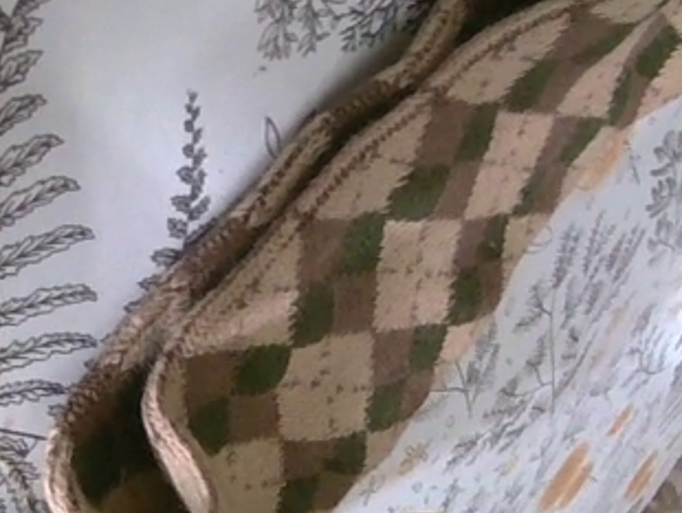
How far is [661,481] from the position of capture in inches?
27.78

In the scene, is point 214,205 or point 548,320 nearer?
point 214,205

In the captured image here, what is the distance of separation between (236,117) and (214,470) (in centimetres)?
5.6

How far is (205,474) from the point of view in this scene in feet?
0.395

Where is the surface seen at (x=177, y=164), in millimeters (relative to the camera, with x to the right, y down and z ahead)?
(-21, -12, 110)

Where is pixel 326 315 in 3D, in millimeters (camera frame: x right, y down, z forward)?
(-3, 10, 142)

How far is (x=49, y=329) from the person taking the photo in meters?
0.106

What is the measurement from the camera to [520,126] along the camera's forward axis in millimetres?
157

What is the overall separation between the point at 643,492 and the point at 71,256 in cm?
63.0

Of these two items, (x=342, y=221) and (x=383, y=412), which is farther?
(x=383, y=412)

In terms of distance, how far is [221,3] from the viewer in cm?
10.2

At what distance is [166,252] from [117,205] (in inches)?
0.52

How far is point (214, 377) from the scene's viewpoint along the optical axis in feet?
0.414

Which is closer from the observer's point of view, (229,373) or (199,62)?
(199,62)

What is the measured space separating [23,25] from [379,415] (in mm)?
113

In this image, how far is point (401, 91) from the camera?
0.131 meters

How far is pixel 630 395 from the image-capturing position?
1.400 feet

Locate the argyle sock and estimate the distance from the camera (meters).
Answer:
(394, 291), 0.155 meters
